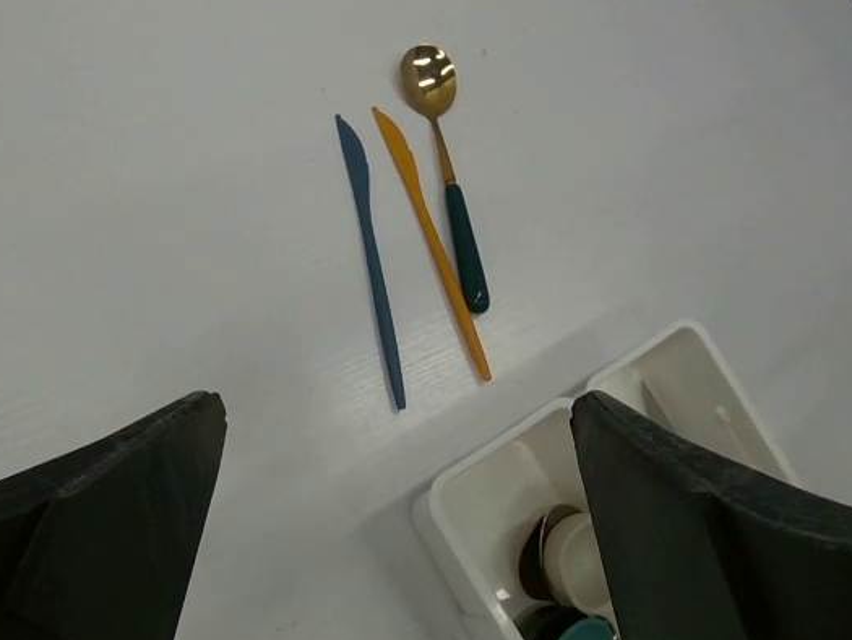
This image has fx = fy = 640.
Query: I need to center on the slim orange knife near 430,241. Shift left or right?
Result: Should be right.
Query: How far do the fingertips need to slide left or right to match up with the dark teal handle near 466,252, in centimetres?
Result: From here, 3.3 cm to the right.
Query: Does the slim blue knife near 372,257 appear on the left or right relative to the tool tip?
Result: Left for the slim blue knife near 372,257.
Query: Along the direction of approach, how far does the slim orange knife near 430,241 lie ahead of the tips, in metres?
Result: 0.205 m or so.
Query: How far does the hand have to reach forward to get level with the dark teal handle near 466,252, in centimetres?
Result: Close to 19.9 cm.
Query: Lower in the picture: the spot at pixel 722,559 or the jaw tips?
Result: In the picture, the spot at pixel 722,559 appears lower than the jaw tips.
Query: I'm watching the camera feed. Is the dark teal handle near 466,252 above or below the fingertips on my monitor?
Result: The dark teal handle near 466,252 appears above the fingertips in the camera image.
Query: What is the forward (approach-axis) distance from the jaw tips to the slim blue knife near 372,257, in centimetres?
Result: Around 18.6 cm to go.
